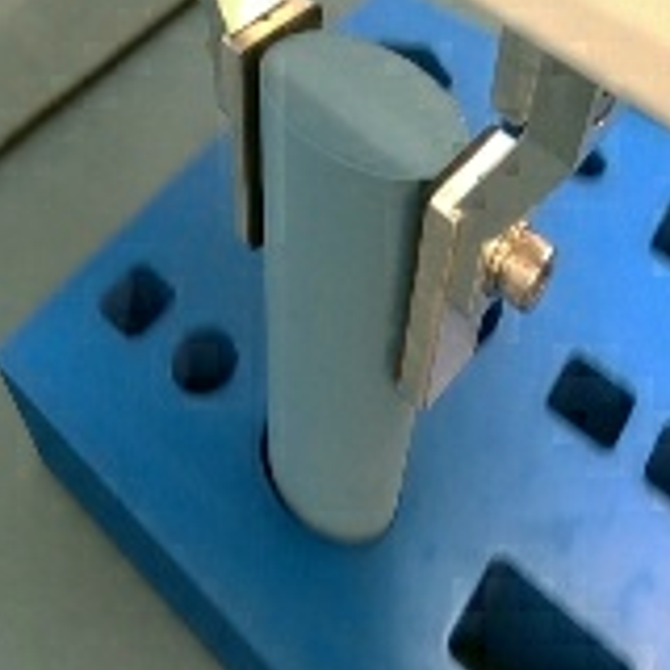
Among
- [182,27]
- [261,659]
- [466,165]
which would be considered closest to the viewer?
[466,165]

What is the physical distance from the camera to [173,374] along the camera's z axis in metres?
0.22

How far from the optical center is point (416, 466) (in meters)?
0.20

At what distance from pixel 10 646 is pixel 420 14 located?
270 millimetres

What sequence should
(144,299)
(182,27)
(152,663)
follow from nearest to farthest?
(152,663) < (144,299) < (182,27)

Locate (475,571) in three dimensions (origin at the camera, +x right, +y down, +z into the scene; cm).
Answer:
(3.9, 5.0, 18.2)

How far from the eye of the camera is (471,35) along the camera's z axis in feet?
1.03

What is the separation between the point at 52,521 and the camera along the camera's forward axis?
0.791 ft

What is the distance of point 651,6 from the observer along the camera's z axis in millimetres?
67

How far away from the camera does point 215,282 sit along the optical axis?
0.773ft

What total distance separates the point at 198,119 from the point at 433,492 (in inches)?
9.17

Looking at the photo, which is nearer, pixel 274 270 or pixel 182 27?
pixel 274 270

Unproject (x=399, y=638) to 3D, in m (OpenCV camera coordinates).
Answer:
(0.017, 0.061, 0.171)

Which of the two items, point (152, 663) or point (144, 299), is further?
point (144, 299)

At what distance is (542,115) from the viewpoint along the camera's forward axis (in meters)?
0.11

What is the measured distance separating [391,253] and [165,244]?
14.0 cm

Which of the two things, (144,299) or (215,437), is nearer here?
(215,437)

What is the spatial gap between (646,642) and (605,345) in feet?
0.26

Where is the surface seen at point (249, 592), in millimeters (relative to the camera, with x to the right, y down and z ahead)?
(-24, 54, 177)

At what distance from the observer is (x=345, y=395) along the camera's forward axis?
147 millimetres

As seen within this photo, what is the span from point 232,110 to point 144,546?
0.11m

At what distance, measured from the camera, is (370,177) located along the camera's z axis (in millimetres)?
118

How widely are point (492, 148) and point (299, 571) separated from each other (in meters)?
0.10
